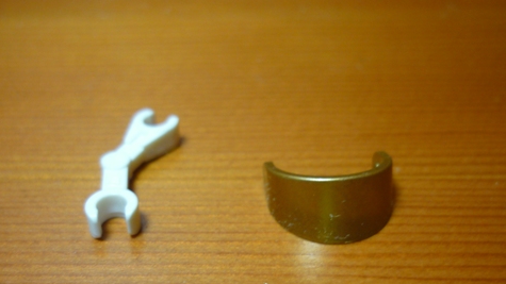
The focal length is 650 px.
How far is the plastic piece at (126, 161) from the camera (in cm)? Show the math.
Opposite edges: (152, 109), (96, 238)
Actual span ≈ 1.6 cm
Span in the image = √((152 - 96)² + (238 - 109)²) = 141 px
Distance = focal length × actual span / span in the image = 650 × 1.6 / 141 = 7.4 cm
